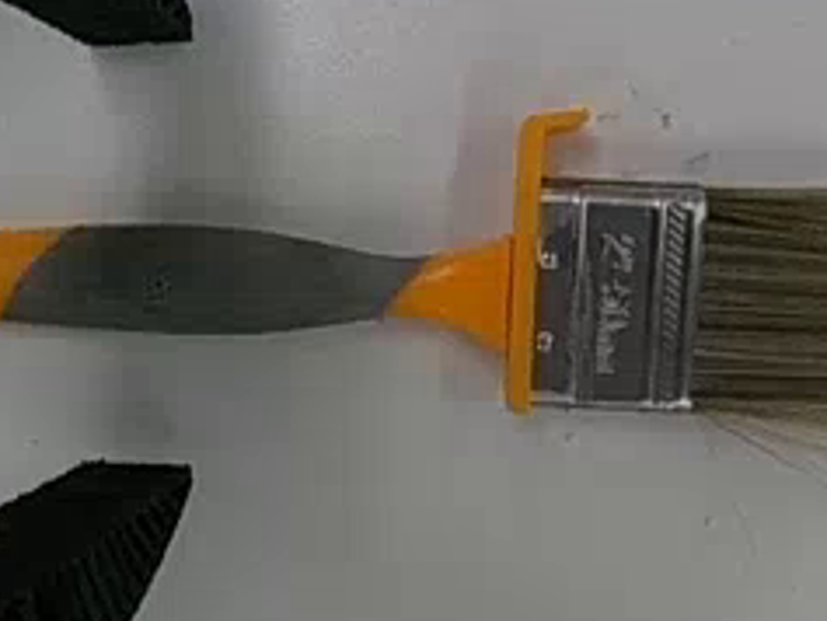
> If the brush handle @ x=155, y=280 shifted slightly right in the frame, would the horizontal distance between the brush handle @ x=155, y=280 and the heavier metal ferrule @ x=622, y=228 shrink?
yes
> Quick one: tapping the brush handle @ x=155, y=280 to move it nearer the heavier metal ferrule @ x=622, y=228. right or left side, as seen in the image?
left
